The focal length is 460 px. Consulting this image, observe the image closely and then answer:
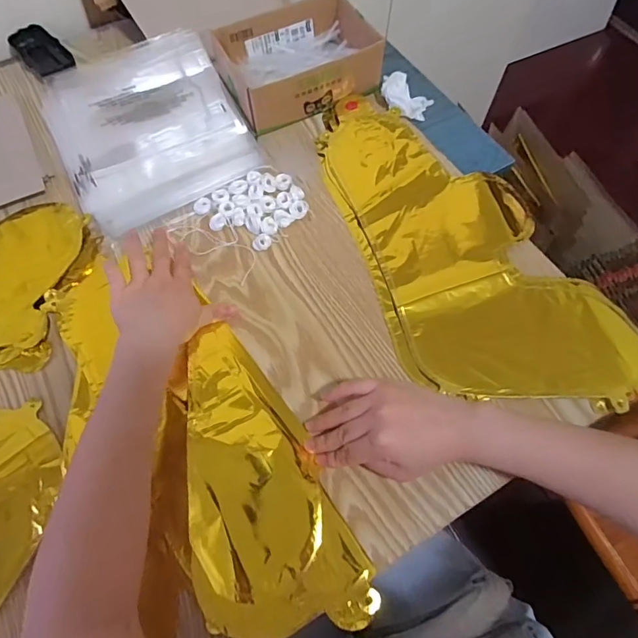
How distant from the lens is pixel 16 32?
0.62 m

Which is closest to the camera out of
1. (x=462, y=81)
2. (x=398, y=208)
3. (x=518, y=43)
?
(x=398, y=208)

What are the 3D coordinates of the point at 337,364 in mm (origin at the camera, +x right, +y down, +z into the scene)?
(18, 44, 457)

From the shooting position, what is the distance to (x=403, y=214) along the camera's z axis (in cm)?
52.4

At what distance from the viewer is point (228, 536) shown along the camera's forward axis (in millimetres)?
374

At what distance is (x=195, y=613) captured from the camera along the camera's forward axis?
370 mm

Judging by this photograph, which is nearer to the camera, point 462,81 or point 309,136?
point 309,136

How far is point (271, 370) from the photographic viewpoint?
0.45 m

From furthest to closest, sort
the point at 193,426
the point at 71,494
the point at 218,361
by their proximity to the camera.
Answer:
the point at 218,361
the point at 193,426
the point at 71,494

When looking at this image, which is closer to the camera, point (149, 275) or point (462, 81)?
point (149, 275)

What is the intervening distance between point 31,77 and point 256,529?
25.96 inches

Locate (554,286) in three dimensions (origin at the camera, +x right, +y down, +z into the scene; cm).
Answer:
(24.8, -3.5, 49.8)

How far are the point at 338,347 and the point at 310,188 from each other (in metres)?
0.20

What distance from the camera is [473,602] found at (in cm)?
50.3

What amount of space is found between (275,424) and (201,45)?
523 millimetres

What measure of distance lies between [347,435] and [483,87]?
1.43m

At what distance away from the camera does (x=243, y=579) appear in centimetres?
35.0

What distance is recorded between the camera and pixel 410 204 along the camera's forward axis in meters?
0.53

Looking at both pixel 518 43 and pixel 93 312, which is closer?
pixel 93 312

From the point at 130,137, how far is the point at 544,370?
53.9cm

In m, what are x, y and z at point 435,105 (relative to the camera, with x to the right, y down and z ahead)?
(0.159, -0.293, 0.628)

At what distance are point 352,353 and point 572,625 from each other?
103.8 centimetres

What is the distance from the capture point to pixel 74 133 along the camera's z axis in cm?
55.7
